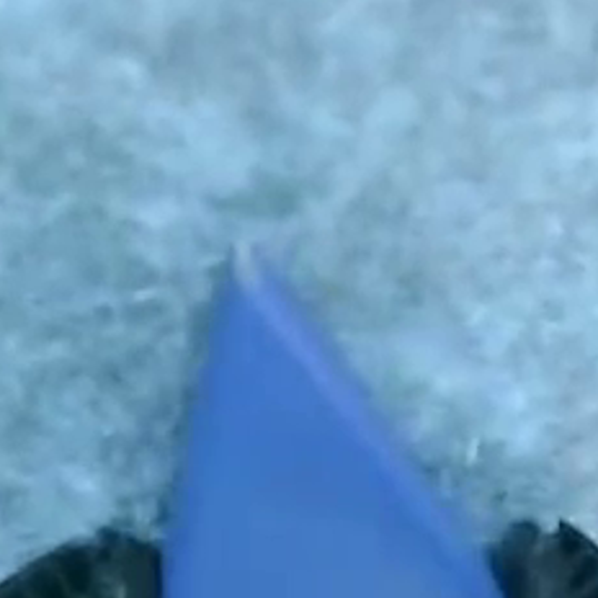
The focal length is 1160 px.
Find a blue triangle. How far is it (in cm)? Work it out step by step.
Pixel: (323, 581)
Endpoints: (168, 526), (501, 597)
Apparent size = √((501 − 168)² + (597 − 526)²) = 340 px
Physical size ≈ 3.2 cm
Distance from the camera = focal length × physical size / apparent size = 1160 × 3.2 / 340 = 10.9 cm
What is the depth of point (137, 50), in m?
0.089
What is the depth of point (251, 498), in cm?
10.1
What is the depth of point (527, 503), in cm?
11.1
